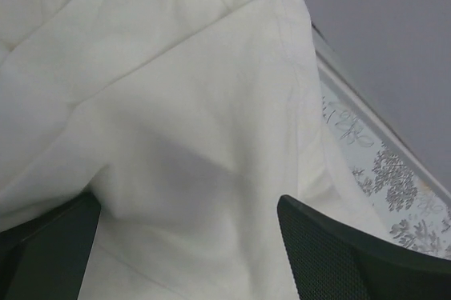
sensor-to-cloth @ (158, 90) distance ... 15 cm.
